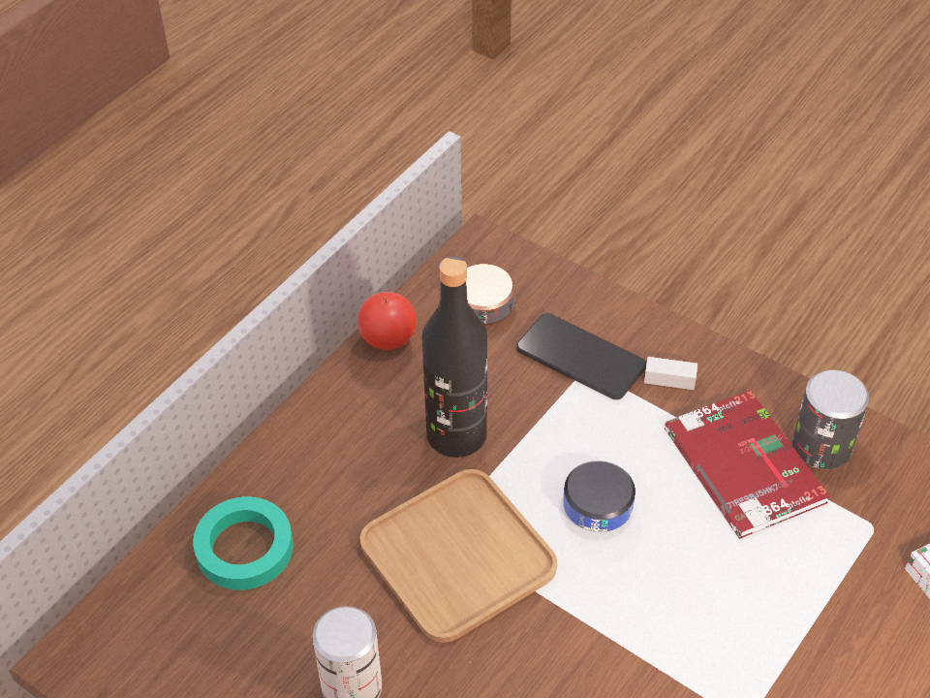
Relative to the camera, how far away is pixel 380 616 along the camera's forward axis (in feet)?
5.389

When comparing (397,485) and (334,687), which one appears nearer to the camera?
(334,687)

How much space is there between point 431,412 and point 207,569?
0.322m

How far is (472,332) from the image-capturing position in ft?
5.384

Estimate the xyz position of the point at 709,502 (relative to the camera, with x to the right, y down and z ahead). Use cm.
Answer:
(29.5, 18.5, 173.9)

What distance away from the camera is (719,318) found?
2798mm

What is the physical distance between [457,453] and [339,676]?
37.5 cm

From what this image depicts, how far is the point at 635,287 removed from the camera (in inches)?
112.35

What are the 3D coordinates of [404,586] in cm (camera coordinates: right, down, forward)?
(-7.0, 27.4, 166.2)

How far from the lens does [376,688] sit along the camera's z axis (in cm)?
155.2

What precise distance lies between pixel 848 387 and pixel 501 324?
469mm

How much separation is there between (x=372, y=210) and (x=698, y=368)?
1.562 feet

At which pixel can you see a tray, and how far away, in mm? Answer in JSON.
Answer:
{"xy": [458, 555], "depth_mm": 1690}

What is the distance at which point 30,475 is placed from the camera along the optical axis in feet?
8.423

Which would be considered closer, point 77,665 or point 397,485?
point 77,665

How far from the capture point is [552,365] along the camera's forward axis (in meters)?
1.872

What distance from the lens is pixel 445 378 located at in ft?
5.494

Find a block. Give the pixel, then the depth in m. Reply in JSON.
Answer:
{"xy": [670, 373], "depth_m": 1.841}

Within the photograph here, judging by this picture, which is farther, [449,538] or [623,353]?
[623,353]
